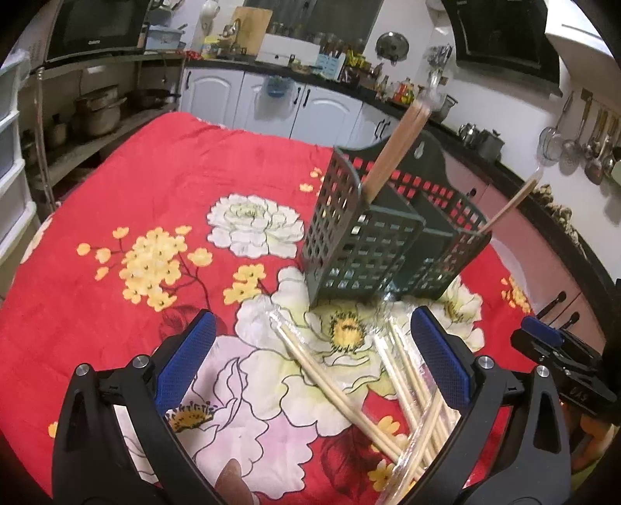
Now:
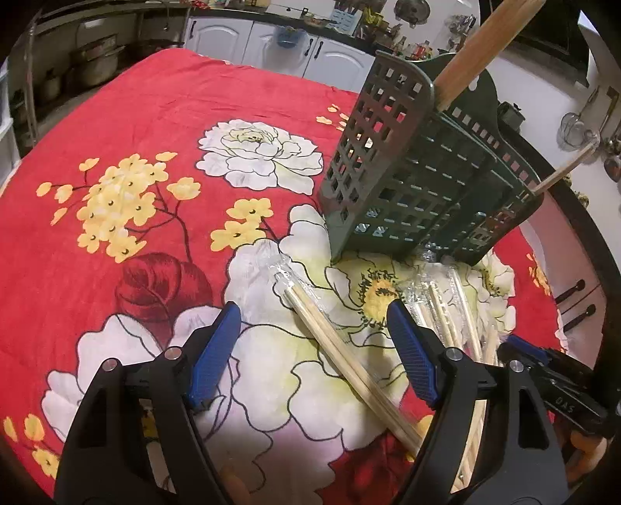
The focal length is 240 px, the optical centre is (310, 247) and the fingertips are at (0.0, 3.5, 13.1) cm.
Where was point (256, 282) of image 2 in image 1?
[256, 323]
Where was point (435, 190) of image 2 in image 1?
[379, 251]
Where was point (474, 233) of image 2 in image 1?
[427, 275]
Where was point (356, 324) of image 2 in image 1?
[328, 350]
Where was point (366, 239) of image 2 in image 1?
[333, 290]
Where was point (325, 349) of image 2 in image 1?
[305, 367]
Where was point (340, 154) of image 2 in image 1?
[312, 228]
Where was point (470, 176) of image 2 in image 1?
[407, 237]
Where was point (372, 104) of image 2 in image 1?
[330, 193]
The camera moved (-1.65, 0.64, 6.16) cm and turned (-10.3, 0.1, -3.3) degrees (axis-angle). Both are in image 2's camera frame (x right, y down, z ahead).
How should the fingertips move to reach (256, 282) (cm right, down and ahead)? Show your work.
Same point in image 1: (256, 323)
Lens distortion: small
With the camera's turn undone = (256, 323) rotated by (10.3, -0.1, 3.3) degrees = (255, 275)
Parallax in y = 275 − 282 = -7 px, too small to triangulate
Estimated depth ≈ 12.2 cm
Right of the camera = (x − centre x) × depth / focal length = (256 − 310) × 12.2 / 240 = -2.7 cm
Down from the camera = (y − centre y) × depth / focal length = (282 − 247) × 12.2 / 240 = 1.8 cm
From the fingertips = (right, down, depth) − fingertips = (-2.7, 1.8, 12.2) − (0.0, 3.5, 13.1) = (-2.7, -1.7, -0.9) cm
Would the fingertips close on that exact spot? maybe
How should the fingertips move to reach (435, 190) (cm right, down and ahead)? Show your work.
Same point in image 1: (379, 251)
Lens distortion: too large to triangulate
Estimated depth ≈ 12.1 cm
Right of the camera ≈ 7.1 cm
Down from the camera ≈ -3.3 cm
From the fingertips = (right, down, depth) − fingertips = (7.1, -3.3, 12.1) − (0.0, 3.5, 13.1) = (7.1, -6.8, -1.0) cm
Would the fingertips close on that exact spot? no
